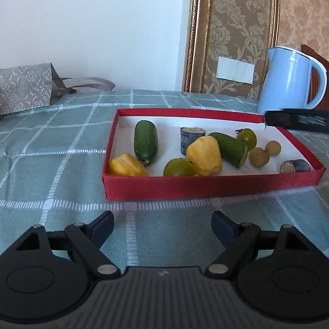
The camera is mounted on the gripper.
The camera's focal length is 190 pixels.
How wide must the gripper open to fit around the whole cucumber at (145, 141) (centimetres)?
The span of the whole cucumber at (145, 141) from edge to edge is 3.2 cm.
